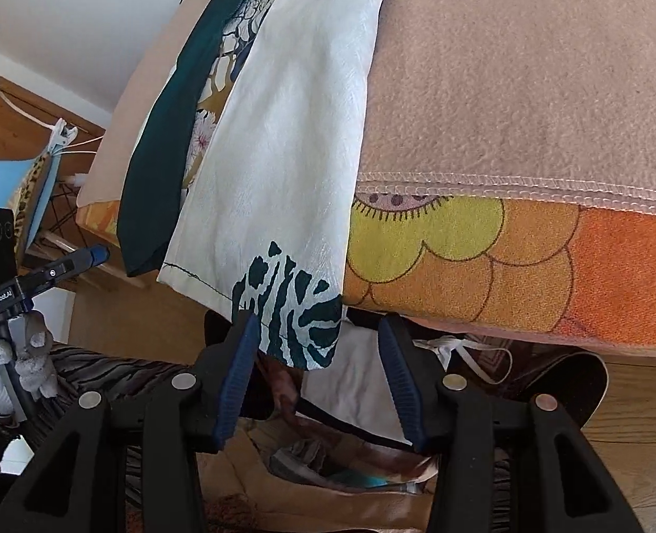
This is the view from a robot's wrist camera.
Query: Can you tell how far the spot at column 560, row 94 is from the camera? (Unit: centimeters) Say it as you would aloud.
Result: ten centimetres
Query: The spot at column 543, row 168 closer than the spot at column 224, row 67? Reply YES or NO.
Result: YES
Query: Estimate the camera's range to the spot at column 66, row 152. (Unit: centimeters) Say it as you would aloud.
Result: sixty-five centimetres
Query: Figure out the depth difference between the spot at column 415, row 54 and the closer spot at column 413, row 355
(Unit: centimeters) Say it as you would aloud.
Result: four centimetres
Query: For this image, is the spot at column 264, row 295 less than 7.8 centimetres away from the camera? Reply YES or NO.
Result: NO
Query: What is the true 3D distance from the spot at column 264, row 295 to the spot at column 66, row 152? (Unit: centimeters) Say it as you would aloud.
Result: ninety-three centimetres
